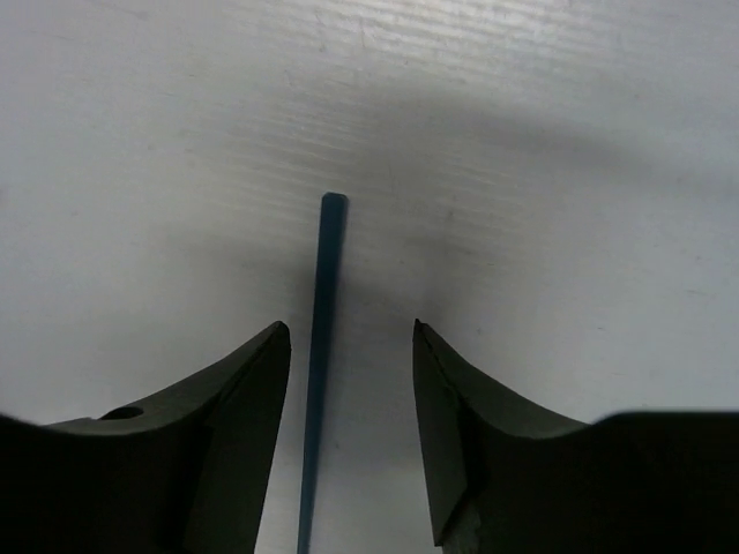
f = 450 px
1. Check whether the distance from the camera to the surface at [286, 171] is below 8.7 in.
yes
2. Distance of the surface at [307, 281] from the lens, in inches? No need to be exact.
around 6 in
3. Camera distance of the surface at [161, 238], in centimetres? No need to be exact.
around 15 cm
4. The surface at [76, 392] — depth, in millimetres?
around 176 mm
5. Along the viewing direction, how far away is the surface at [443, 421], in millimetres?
around 90 mm
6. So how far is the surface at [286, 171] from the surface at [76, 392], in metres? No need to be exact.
around 0.12 m
